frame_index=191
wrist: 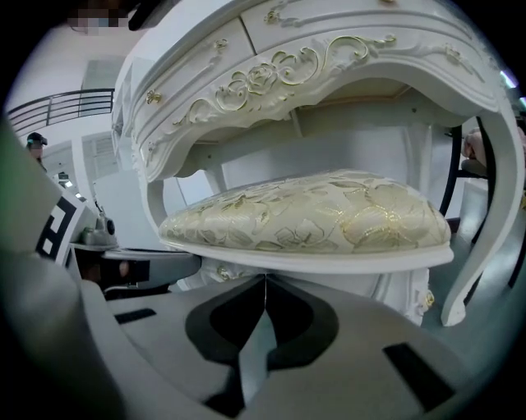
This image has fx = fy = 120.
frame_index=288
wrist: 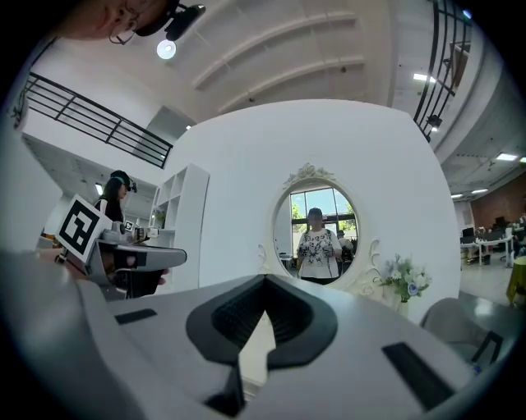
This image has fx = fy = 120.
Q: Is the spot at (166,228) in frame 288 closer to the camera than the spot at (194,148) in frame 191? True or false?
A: false
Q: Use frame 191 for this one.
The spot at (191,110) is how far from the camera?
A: approx. 14.3 centimeters
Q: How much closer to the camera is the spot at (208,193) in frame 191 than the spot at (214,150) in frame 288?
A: 55.3 centimeters
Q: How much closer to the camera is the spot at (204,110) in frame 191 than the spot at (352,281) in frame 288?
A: 29.9 centimeters
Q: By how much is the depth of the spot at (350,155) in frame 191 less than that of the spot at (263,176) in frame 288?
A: 42.6 centimeters
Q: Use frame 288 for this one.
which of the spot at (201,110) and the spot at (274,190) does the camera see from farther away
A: the spot at (201,110)
